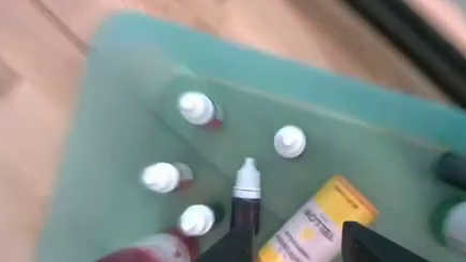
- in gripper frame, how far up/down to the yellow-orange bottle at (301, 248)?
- Down 4.8 centimetres.
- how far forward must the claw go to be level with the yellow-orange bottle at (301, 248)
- ~7.4 centimetres.
